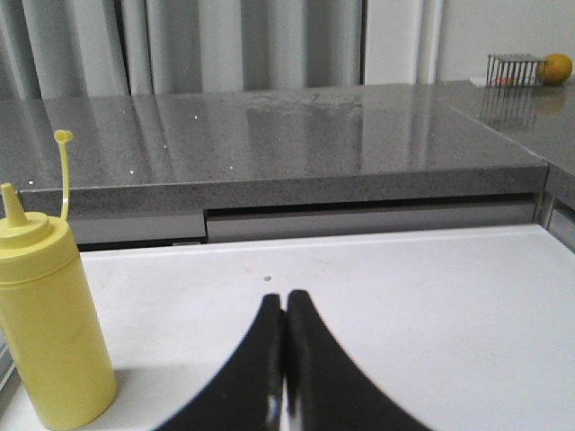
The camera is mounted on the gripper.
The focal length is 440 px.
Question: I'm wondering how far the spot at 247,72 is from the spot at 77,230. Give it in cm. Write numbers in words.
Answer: sixty-seven centimetres

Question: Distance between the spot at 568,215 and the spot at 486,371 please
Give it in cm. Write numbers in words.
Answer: twenty-nine centimetres

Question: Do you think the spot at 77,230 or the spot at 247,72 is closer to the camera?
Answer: the spot at 77,230

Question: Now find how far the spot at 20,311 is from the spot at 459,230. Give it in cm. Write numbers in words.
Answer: fifty-three centimetres

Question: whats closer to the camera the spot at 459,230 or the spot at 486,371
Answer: the spot at 486,371

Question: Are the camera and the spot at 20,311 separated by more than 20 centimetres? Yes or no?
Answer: yes

